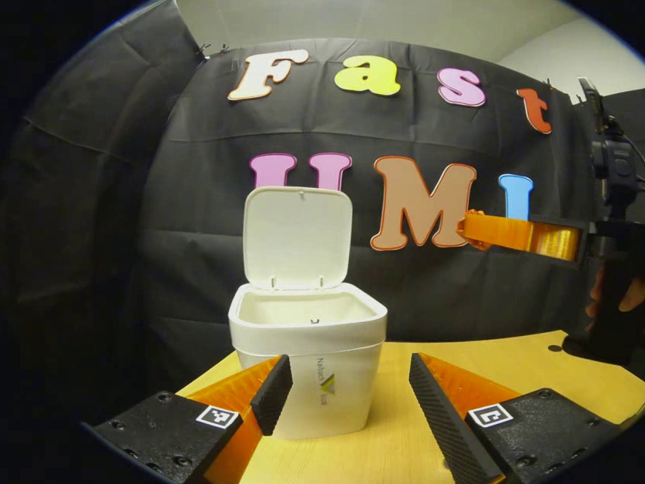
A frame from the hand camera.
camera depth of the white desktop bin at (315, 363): 9.9in
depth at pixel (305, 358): 9.8in
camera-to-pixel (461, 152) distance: 24.6in
